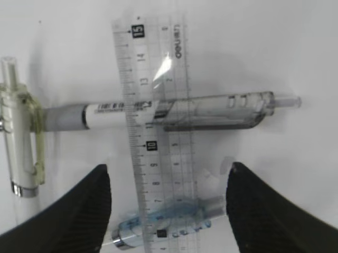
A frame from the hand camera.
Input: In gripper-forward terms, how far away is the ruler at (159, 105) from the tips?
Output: 8 mm
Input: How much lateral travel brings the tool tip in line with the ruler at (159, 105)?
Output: 4 mm to the left
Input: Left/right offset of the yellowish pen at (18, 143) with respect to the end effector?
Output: 65 mm to the left
